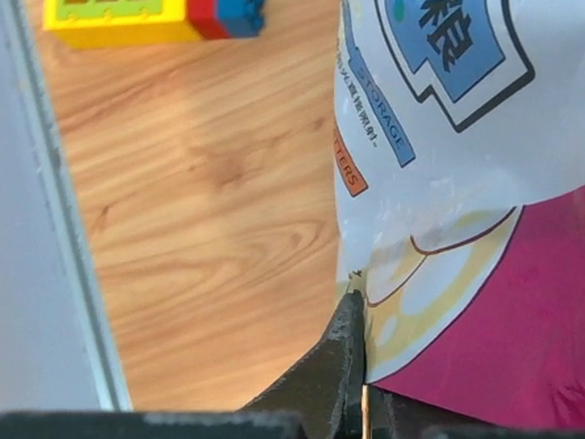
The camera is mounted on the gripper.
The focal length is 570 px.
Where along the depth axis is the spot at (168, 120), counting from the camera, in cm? 40.7 cm
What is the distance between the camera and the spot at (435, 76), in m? 0.100 m
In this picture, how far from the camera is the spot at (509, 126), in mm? 88 mm
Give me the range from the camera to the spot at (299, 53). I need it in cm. 39.0 cm
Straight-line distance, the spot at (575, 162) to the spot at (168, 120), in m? 0.355 m
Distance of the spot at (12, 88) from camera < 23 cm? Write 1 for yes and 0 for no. 0
